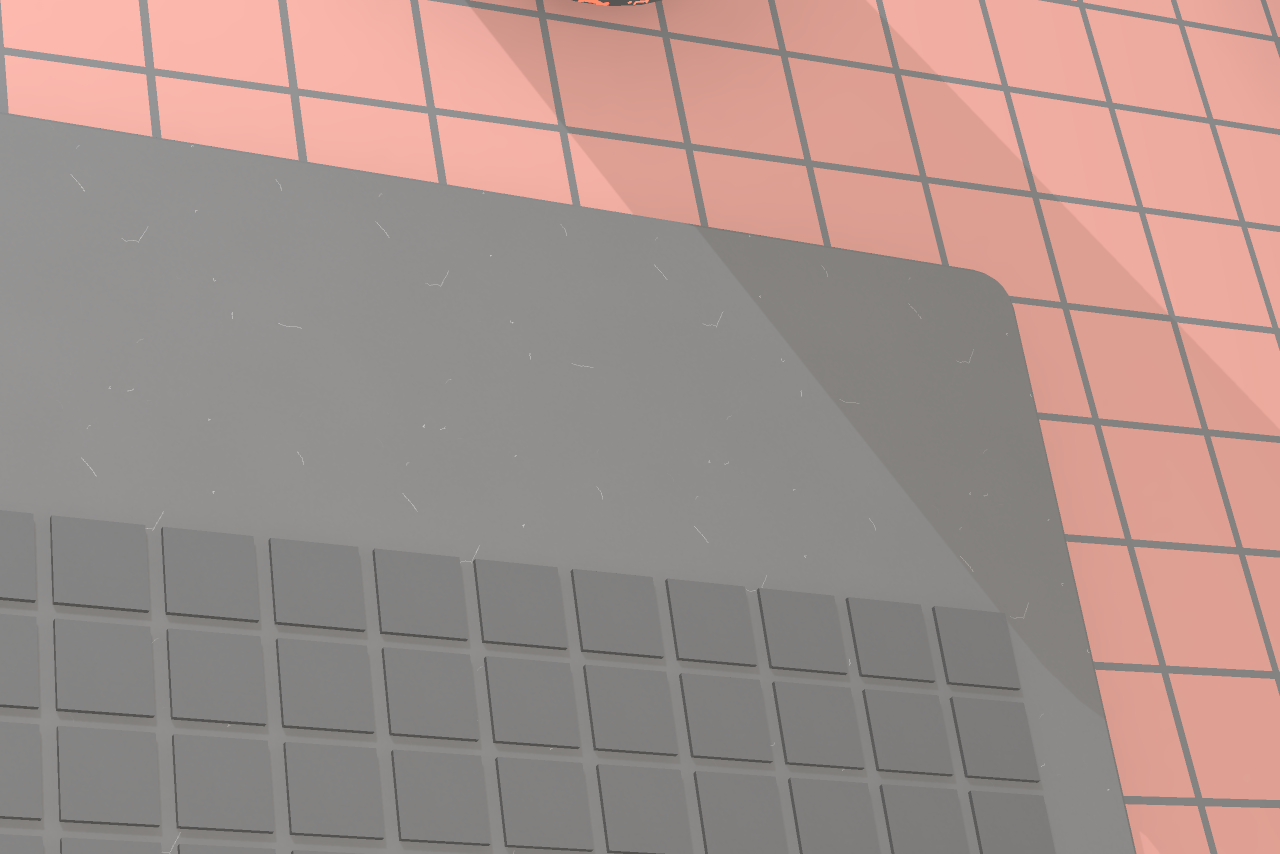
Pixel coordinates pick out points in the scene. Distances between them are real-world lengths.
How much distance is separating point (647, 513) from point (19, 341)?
0.12 meters

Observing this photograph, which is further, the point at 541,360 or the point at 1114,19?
the point at 1114,19

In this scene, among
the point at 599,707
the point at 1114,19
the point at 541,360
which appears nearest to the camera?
the point at 599,707

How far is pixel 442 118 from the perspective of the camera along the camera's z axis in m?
0.58

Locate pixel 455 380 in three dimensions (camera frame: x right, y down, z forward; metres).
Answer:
(-0.034, -0.009, 0.533)

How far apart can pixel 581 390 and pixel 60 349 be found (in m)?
0.10

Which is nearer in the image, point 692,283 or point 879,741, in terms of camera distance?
point 879,741

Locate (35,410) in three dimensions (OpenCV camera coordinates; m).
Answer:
(-0.102, -0.003, 0.491)

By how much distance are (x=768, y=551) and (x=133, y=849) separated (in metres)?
0.14

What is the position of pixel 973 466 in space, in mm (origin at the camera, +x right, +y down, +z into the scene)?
(66, 8, 579)

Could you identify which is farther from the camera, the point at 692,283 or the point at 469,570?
the point at 692,283

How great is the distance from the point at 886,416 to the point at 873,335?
19mm

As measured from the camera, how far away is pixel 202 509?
1.625ft

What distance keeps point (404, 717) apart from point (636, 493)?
0.07m

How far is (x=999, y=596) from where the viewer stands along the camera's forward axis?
1.851 ft

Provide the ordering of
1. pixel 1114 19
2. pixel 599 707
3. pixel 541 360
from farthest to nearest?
pixel 1114 19 > pixel 541 360 > pixel 599 707

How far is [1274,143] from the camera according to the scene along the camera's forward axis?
0.69 metres

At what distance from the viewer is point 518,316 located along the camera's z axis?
54.7cm

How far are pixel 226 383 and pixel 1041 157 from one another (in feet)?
0.73

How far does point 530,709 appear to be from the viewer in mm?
503

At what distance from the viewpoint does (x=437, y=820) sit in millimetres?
484

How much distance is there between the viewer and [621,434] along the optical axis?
1.783 feet

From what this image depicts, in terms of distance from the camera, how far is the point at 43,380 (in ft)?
1.62
